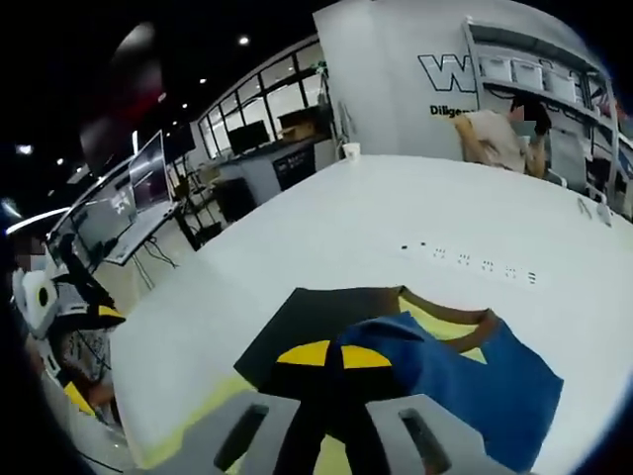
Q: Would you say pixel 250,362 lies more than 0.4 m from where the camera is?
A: no
